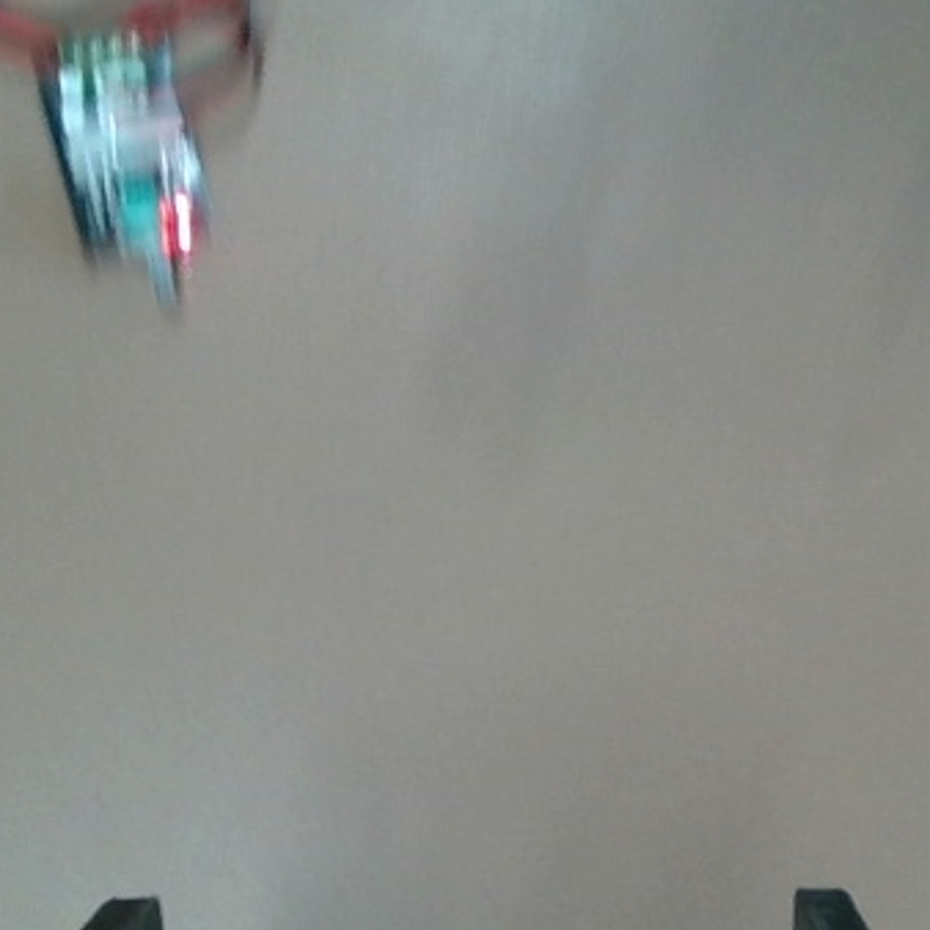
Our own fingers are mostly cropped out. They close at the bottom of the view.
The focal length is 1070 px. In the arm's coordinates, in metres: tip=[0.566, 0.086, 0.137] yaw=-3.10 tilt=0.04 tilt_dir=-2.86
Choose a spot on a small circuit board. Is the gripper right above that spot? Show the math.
Small circuit board: at (127, 133)
Spot straight below the gripper: (497, 691)
Offset right in the picture ≈ -0.096 m
Offset up in the picture ≈ 0.157 m
Picture right, in the arm's axes = (cos(yaw), sin(yaw)) = (cos(-3.10), sin(-3.10)) = (-0.999, -0.042)
Picture up, in the arm's axes = (-sin(yaw), cos(yaw)) = (0.042, -0.999)
Move = offset right · picture right + offset up · picture up = -0.096 · (-0.999, -0.042) + 0.157 · (0.042, -0.999) = (0.102, -0.153) m
New position = tip + move = (0.566, 0.086) + (0.102, -0.153) = (0.668, -0.067) m
Distance to move = √(0.102² + (-0.153)²) = 0.184 m
Lined up (within 0.02 m)? 0.184 ≥ 0.02, so no
